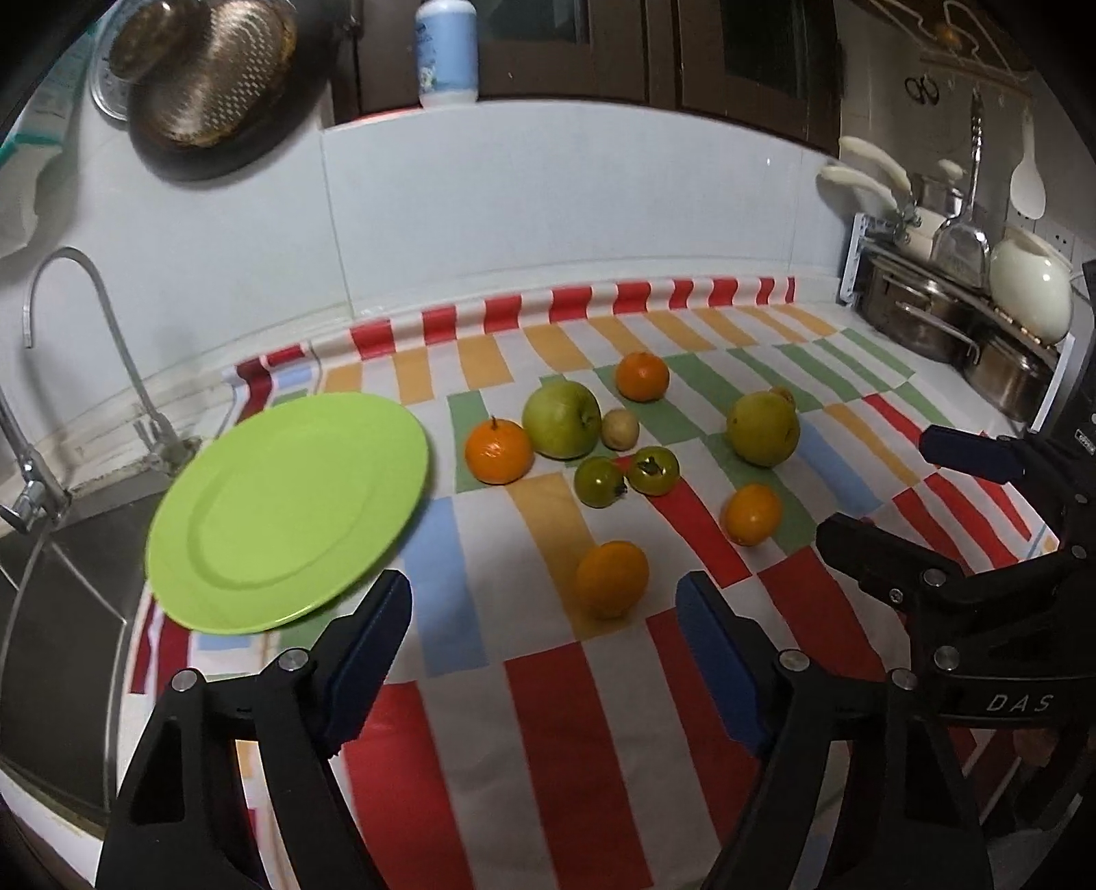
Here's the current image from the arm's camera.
range the green plate near (302, 496) to the green apple near (561, 418) ... 176 mm.
estimated width of the green apple near (561, 418) ... 48 mm.
